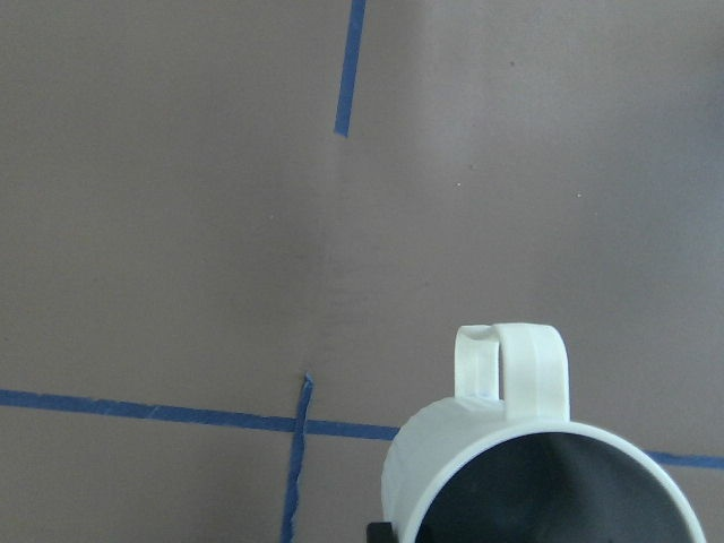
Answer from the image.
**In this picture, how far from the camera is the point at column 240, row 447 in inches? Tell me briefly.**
Close to 14.0 inches.

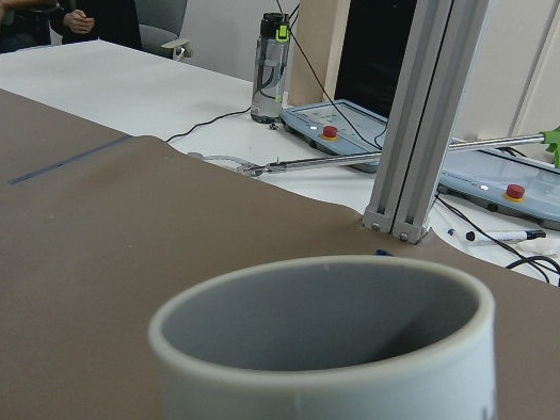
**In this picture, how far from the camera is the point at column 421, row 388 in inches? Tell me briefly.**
Close to 3.4 inches.

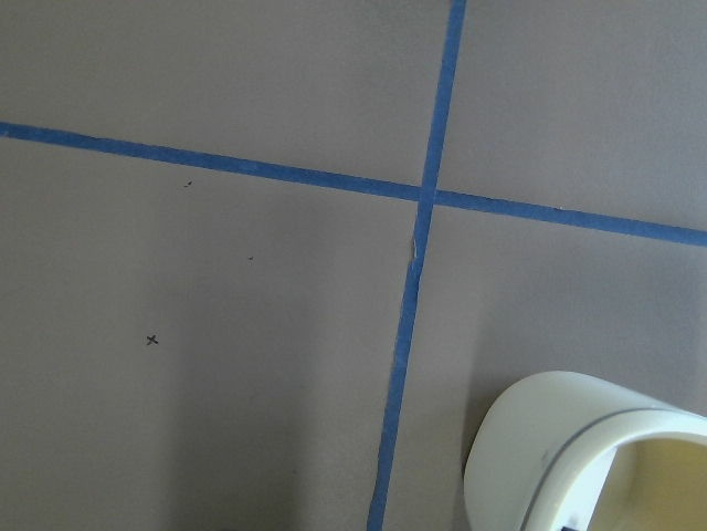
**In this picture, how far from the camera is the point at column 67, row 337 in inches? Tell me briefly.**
Close to 13.6 inches.

